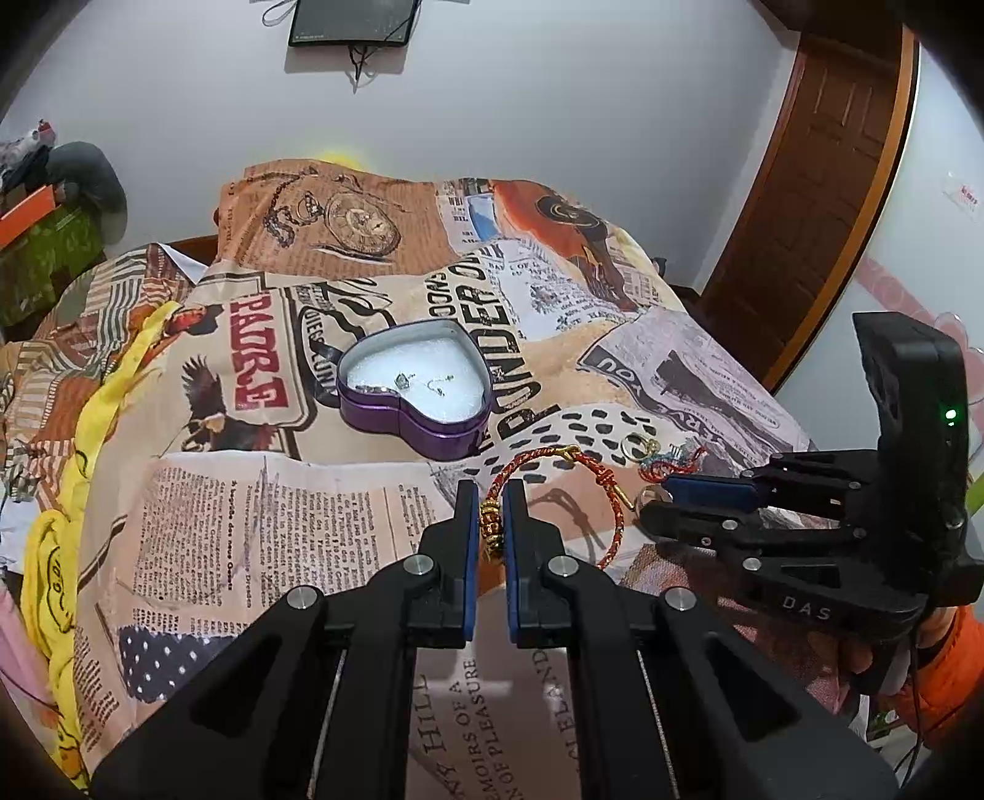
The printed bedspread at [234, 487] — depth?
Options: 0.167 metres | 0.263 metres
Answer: 0.167 metres
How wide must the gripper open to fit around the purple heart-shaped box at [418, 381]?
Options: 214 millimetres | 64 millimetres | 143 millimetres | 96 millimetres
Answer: 96 millimetres
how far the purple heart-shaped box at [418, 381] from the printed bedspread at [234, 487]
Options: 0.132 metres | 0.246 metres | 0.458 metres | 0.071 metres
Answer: 0.132 metres
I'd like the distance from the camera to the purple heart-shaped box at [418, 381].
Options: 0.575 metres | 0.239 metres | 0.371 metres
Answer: 0.239 metres
